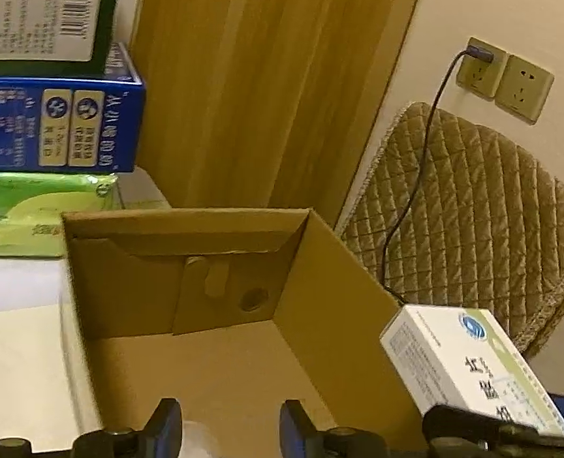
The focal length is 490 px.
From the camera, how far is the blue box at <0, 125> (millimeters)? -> The depth is 367 mm.
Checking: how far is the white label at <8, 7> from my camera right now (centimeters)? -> Estimated at 32.3 cm.
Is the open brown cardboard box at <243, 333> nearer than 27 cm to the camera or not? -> No
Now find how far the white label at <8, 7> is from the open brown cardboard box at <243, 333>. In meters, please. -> The distance is about 0.356 m.
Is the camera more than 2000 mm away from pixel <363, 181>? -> No
